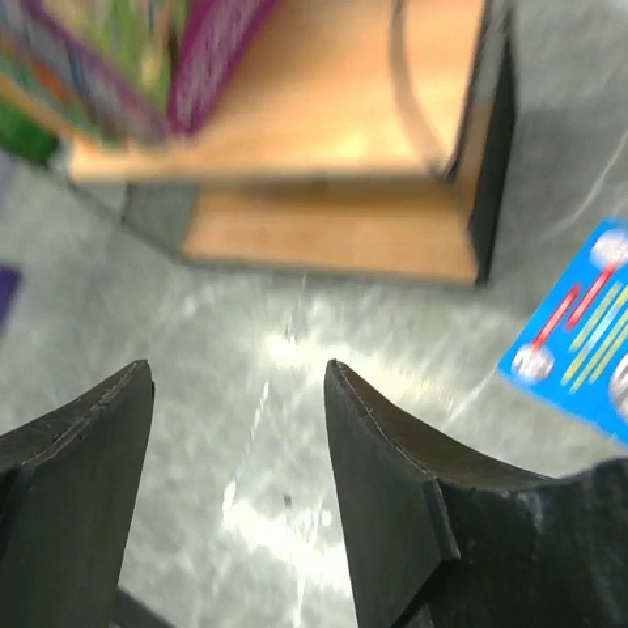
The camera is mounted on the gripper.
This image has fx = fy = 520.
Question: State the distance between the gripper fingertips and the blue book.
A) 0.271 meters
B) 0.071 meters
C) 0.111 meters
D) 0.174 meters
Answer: A)

